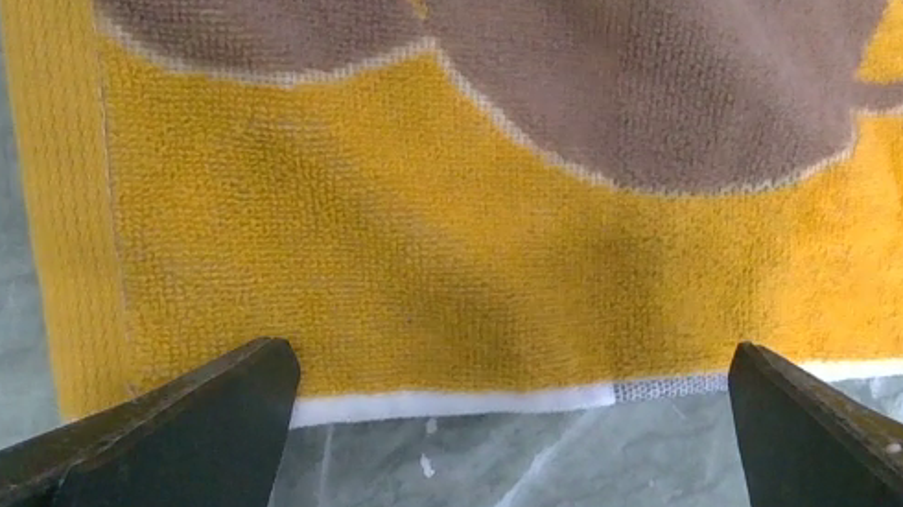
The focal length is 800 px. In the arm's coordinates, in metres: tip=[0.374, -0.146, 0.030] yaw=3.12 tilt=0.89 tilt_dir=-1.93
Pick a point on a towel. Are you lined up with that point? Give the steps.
Towel: pixel (524, 106)
Where the gripper would land if lowered straight down: (473, 342)
Error right in the image ≈ 0.011 m
Error up in the image ≈ 0.050 m
Image right, in the arm's axes = (cos(yaw), sin(yaw)) = (cos(3.12), sin(3.12)) = (-1.000, 0.022)
Image up, in the arm's axes = (-sin(yaw), cos(yaw)) = (-0.022, -1.000)
Move = error right × image right + error up × image up = 0.011 × (-1.000, 0.022) + 0.050 × (-0.022, -1.000) = (-0.012, -0.050) m
New position = tip + move = (0.374, -0.146) + (-0.012, -0.050) = (0.362, -0.196) m
Length of the move = √((-0.012)² + (-0.050)²) = 0.051 m
Lined up (within 0.02 m)? 0.051 ≥ 0.02, so no
